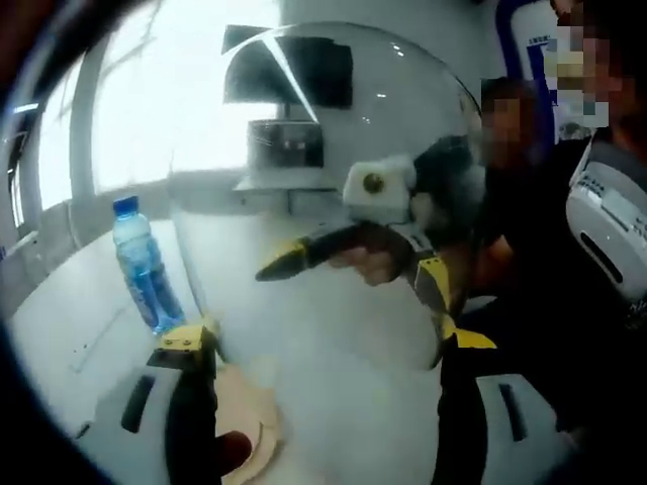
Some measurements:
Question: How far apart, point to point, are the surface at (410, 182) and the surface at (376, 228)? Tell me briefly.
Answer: About 6 cm apart.

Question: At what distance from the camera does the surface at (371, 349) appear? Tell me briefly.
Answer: The depth is 26 cm.

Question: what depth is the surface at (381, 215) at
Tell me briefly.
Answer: It's 23 cm away.

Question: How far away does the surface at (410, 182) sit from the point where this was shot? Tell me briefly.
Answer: Around 22 cm.

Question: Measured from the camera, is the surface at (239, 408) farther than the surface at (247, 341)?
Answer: Nope

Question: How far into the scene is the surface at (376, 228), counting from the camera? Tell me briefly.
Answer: Roughly 23 cm from the viewpoint.

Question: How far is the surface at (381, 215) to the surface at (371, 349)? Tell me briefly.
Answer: About 18 cm.

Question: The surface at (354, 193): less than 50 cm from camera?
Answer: Yep

